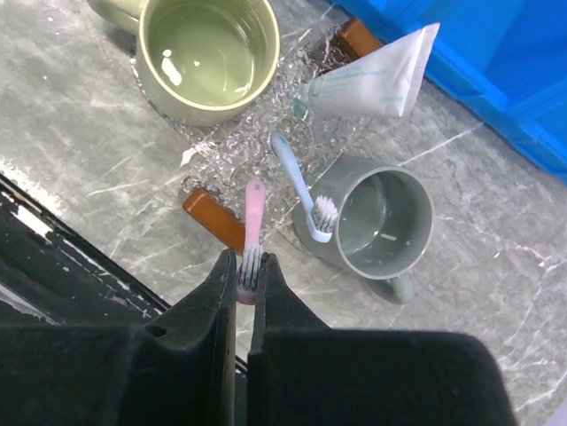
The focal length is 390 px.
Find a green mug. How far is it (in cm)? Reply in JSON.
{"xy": [376, 246], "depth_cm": 37.6}
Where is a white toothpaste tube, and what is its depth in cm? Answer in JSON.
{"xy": [372, 88], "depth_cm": 23.1}
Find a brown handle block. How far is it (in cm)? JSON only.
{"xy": [210, 213], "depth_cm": 27.6}
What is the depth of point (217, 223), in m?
0.278
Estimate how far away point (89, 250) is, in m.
0.335
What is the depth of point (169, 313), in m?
0.083
